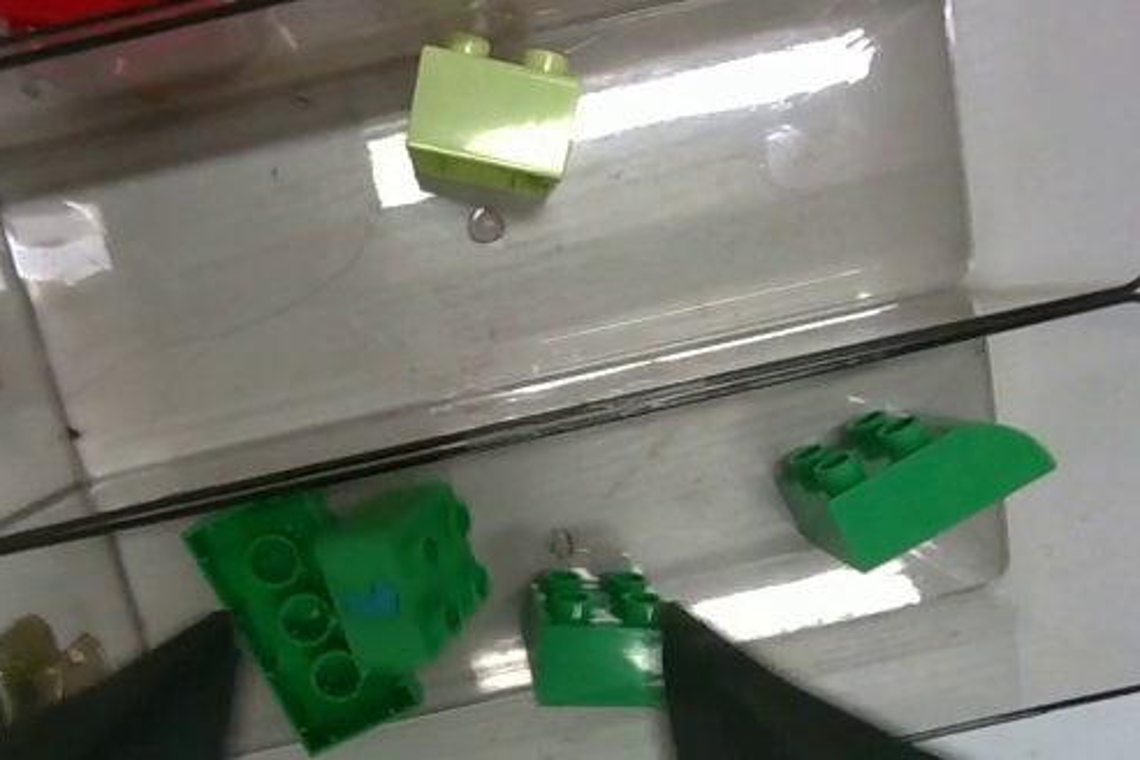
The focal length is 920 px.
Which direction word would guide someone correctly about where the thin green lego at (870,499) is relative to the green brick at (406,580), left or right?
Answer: Right.
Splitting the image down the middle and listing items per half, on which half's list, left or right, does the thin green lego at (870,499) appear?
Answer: Right.
